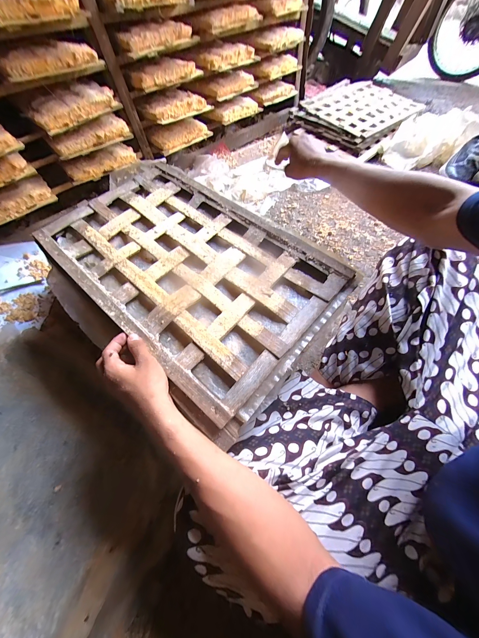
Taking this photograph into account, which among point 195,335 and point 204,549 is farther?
point 195,335

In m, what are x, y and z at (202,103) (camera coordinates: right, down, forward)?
(-0.137, -0.795, 0.859)

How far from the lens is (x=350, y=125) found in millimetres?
1000

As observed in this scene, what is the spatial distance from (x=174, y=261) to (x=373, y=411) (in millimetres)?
443

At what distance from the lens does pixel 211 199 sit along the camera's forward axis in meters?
0.494

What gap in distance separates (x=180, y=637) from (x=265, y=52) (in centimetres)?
178.4

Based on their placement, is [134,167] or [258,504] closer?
[258,504]

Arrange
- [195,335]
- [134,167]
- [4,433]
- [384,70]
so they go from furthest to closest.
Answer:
[384,70]
[134,167]
[4,433]
[195,335]

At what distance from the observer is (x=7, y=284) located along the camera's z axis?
26.58 inches

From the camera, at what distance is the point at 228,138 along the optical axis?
1139 mm

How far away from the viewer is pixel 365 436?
0.348m

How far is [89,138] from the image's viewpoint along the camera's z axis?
0.675 m

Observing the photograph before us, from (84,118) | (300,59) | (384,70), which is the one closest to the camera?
(84,118)

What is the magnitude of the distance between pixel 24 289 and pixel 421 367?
38.61 inches

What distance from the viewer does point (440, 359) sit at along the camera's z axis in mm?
352

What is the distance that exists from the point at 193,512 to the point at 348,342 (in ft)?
1.181

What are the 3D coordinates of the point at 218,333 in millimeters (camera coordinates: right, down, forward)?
(-32, 23, 352)

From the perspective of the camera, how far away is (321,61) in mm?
1767

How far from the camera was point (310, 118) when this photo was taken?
3.606ft

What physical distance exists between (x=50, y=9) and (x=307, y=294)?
83.8cm

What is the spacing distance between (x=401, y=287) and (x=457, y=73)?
2.283 metres

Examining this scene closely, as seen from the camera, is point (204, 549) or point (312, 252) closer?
point (204, 549)

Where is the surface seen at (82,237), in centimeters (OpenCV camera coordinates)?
(-31.4, -16.1, 46.3)
